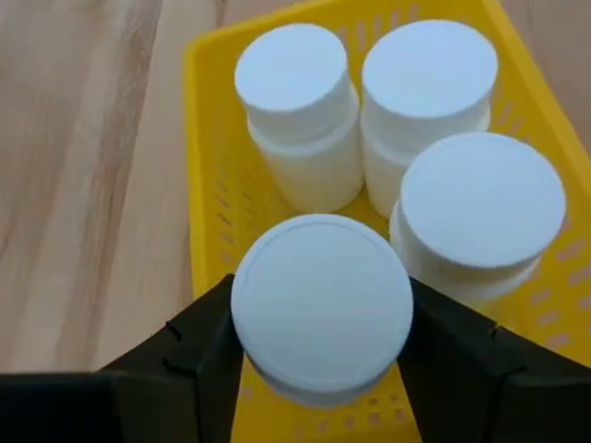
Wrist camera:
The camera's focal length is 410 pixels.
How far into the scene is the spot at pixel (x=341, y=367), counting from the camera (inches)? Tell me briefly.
The spot at pixel (x=341, y=367) sits 2.9 inches from the camera.
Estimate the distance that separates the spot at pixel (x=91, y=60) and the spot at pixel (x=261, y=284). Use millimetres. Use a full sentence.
Measured point to point, the spot at pixel (x=91, y=60) and the spot at pixel (x=261, y=284) are 246 millimetres apart.
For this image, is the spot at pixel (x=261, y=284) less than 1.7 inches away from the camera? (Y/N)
N
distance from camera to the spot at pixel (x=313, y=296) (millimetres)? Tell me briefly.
The depth of the spot at pixel (x=313, y=296) is 79 millimetres.
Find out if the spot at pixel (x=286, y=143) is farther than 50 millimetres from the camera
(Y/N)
Y
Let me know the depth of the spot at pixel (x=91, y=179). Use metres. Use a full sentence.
In camera coordinates, the spot at pixel (x=91, y=179) has a depth of 0.216 metres.
